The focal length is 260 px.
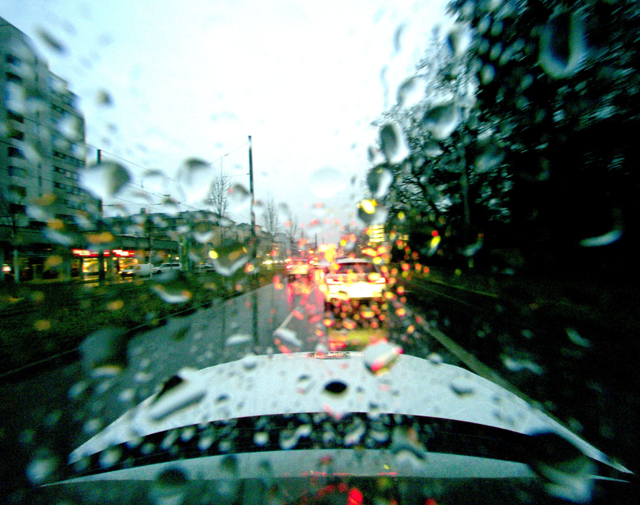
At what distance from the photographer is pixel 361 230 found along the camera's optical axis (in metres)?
42.1

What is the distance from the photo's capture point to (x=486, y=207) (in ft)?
39.3

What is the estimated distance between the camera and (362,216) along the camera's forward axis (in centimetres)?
3449

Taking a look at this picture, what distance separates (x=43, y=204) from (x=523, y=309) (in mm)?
62187

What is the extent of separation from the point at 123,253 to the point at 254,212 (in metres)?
41.6

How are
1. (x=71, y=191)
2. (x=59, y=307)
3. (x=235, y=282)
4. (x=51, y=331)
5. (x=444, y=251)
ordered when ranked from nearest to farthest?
(x=51, y=331) < (x=59, y=307) < (x=444, y=251) < (x=235, y=282) < (x=71, y=191)

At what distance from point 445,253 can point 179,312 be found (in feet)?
45.7

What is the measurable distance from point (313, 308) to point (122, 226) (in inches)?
1348

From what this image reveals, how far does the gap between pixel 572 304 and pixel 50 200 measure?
63741 millimetres

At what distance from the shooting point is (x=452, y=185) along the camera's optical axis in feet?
42.4

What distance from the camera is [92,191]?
6326 centimetres

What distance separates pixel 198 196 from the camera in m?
13.2

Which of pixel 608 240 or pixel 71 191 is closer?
pixel 608 240

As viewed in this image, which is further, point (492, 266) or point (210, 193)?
point (210, 193)

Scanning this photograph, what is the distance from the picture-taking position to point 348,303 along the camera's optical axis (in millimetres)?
7113

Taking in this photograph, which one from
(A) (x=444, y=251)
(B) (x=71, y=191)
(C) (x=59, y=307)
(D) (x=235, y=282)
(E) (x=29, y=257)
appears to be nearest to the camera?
(C) (x=59, y=307)

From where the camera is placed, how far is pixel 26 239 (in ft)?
104

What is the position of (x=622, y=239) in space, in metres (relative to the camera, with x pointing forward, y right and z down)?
(5.30, 6.21, -0.27)

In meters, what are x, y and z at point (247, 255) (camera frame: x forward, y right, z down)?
(54.49, -14.75, 0.59)

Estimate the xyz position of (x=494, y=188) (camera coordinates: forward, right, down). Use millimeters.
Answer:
(9206, 6169, -2227)

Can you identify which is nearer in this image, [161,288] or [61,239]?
[161,288]

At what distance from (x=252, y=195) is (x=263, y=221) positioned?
4.87 m

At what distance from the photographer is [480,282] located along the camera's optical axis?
28.4 ft
